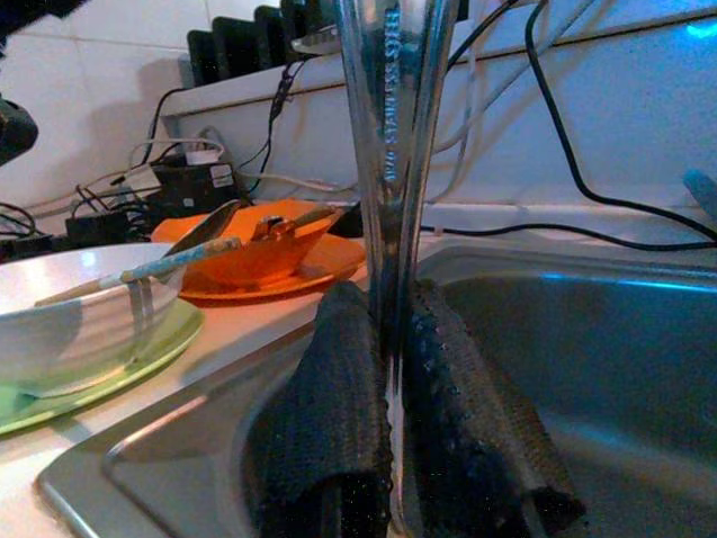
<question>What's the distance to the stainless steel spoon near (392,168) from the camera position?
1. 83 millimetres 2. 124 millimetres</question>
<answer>1</answer>
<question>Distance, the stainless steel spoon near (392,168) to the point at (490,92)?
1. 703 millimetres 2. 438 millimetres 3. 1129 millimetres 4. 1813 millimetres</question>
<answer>2</answer>
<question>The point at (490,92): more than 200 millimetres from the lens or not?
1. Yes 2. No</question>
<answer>1</answer>
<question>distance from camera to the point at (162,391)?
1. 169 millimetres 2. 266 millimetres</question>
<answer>2</answer>
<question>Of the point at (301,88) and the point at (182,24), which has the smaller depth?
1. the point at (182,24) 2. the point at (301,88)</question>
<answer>2</answer>
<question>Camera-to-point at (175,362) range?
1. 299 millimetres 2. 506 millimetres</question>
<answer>1</answer>
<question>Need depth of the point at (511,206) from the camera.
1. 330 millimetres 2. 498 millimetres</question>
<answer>2</answer>
